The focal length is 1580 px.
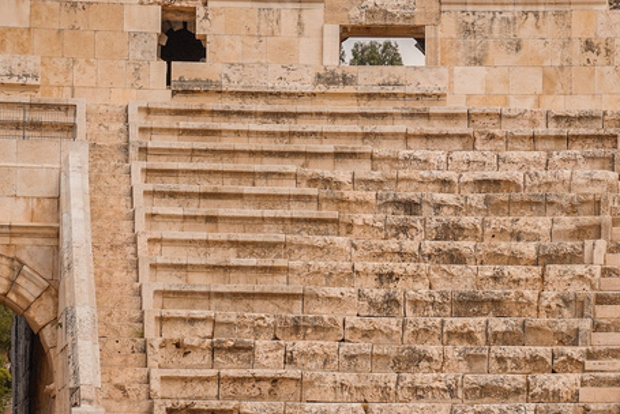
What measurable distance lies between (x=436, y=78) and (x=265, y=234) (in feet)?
14.1

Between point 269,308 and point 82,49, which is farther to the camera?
point 82,49

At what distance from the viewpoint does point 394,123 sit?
1622 cm

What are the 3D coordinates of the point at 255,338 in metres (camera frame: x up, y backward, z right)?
(-1.03, -12.38, -0.43)

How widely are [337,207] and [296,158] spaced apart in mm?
1068

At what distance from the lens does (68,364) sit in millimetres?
12006

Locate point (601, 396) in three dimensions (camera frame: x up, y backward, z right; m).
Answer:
(-1.42, -11.65, 2.18)

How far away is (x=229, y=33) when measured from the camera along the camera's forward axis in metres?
17.5

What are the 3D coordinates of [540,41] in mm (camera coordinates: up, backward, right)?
(1815, -17238, 2524)

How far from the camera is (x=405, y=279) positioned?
13012mm

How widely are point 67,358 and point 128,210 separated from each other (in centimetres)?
213

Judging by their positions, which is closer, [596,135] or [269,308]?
[269,308]

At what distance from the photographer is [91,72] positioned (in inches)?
676

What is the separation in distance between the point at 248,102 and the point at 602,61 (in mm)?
3930

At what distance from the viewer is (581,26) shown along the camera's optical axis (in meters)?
17.2

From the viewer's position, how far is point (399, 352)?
12.1 m

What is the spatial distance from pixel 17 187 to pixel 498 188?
4.33 metres

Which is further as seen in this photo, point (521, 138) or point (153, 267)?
point (521, 138)

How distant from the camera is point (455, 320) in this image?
40.6 ft

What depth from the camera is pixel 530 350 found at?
1203cm

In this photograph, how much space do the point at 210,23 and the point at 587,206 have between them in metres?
5.29
